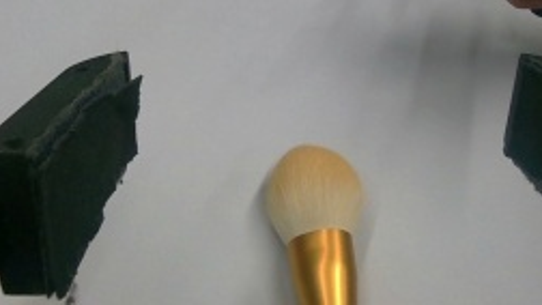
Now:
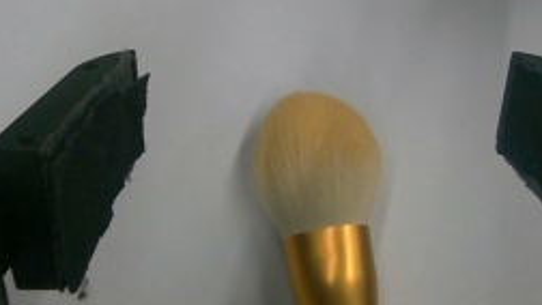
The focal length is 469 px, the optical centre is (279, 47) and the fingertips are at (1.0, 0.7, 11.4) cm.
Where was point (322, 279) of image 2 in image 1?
[315, 269]
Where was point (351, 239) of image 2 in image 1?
[339, 239]
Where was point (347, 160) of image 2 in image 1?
[335, 181]
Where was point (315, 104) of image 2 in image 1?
[314, 149]
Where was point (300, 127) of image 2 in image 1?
[301, 162]
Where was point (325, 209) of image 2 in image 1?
[319, 216]
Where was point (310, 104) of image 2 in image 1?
[310, 149]
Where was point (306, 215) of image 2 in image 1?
[304, 220]
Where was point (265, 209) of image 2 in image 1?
[274, 226]
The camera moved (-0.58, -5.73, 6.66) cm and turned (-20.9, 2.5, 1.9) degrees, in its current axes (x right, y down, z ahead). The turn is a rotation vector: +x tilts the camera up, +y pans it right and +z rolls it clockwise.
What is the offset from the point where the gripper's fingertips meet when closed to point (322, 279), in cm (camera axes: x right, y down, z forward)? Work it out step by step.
Match in image 1: (315, 269)
Lens distortion: small
With the camera's turn undone = (315, 269) rotated by (20.9, -2.5, -1.9) degrees = (296, 82)
Parallax in y = 82 − 279 = -197 px
Pixels from centre = 82 − 47 = 35 px
Depth = (focal length × move down − pixels from centre × move ahead) / parallax = (469 × (-5.73) − 35 × 6.66) / (-197) = (-2687.37 − 233.1) / (-197) = -2920.47 / (-197) = 14.8 cm
Right of the camera = (x − centre x) × depth / focal length = (322 − 279) × 14.8 / 469 = 1.4 cm
Down from the camera = (y − centre y) × depth / focal length = (279 − 47) × 14.8 / 469 = 7.3 cm
Offset = (right, down, depth) − fingertips = (1.4, 7.3, 14.8) − (1.0, 0.7, 11.4) = (0.4, 6.6, 3.4) cm
Between the fingers? no
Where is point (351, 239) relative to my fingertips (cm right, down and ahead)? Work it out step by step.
Match in image 1: (339, 239)
Lens distortion: small
With the camera's turn undone = (339, 239) rotated by (20.9, -2.5, -1.9) degrees = (318, 56)
Parallax in y = 56 − 239 = -183 px
Pixels from centre = 56 − 47 = 9 px
Depth = (focal length × move down − pixels from centre × move ahead) / parallax = (469 × (-5.73) − 9 × 6.66) / (-183) = (-2687.37 − 59.94) / (-183) = -2747.31 / (-183) = 15.0 cm
Right of the camera = (x − centre x) × depth / focal length = (351 − 279) × 15.0 / 469 = 2.3 cm
Down from the camera = (y − centre y) × depth / focal length = (239 − 47) × 15.0 / 469 = 6.1 cm
Offset = (right, down, depth) − fingertips = (2.3, 6.1, 15.0) − (1.0, 0.7, 11.4) = (1.3, 5.4, 3.6) cm
Between the fingers? no
